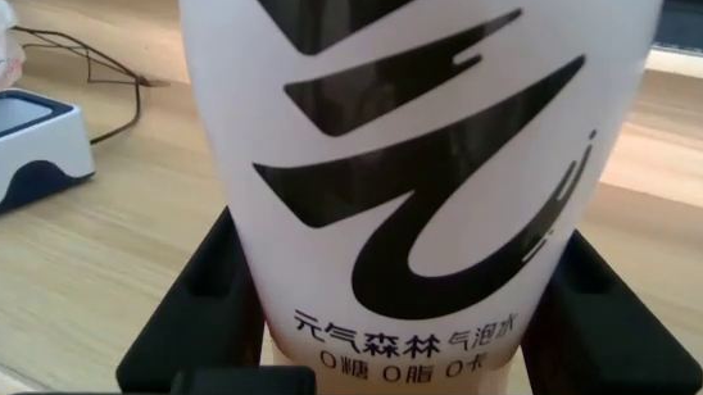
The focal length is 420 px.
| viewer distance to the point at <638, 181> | 18.2 in |
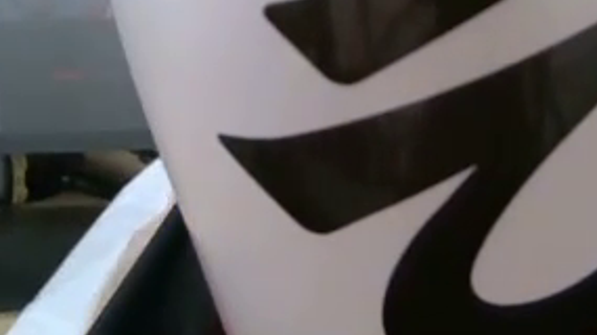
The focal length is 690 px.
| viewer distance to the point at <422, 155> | 2.3 in |
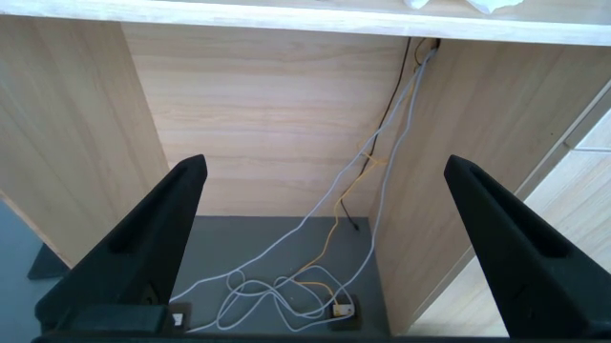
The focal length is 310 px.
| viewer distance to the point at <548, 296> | 3.1 in |
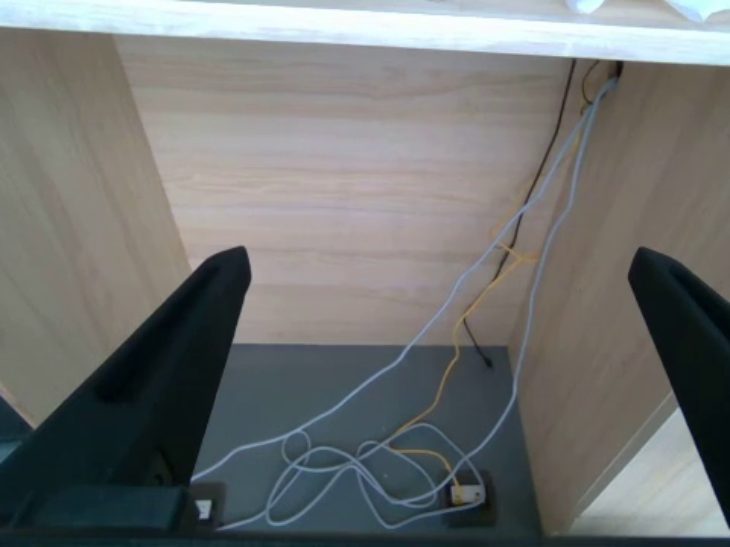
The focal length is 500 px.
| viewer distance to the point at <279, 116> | 33.2 in |
